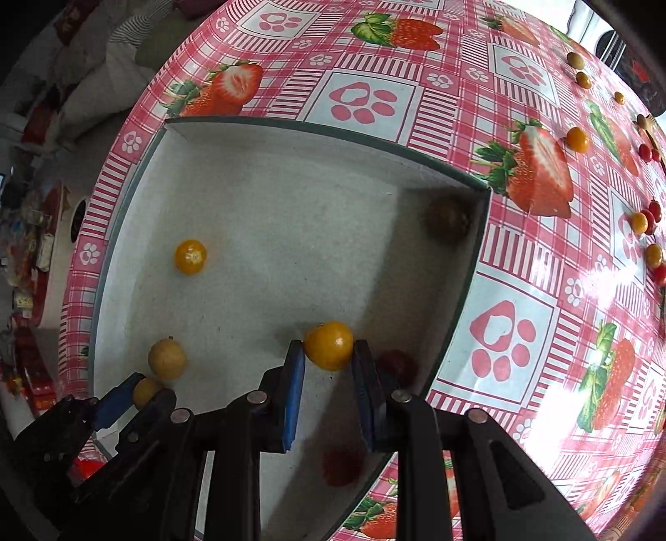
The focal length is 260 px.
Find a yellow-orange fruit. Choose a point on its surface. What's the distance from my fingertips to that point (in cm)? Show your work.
Where the fingertips would meet: pixel (328, 354), depth ≈ 12.9 cm
Yellow-orange fruit: pixel (329, 346), depth ≈ 11.0 cm
Forward = object depth - fingertip depth = 11.0 - 12.9 = -1.9 cm
Right of the fingertips ≈ 0.0 cm
Down from the fingertips ≈ -1.0 cm
Distance = √(forward² + right² + down²) = √((-1.9)² + 0.0² + (-1.0)²) = 2.1 cm
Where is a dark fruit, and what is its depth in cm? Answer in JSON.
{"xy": [448, 219], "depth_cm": 11.2}
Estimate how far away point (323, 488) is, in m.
0.12
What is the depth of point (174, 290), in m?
0.15
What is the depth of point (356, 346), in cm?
11.3
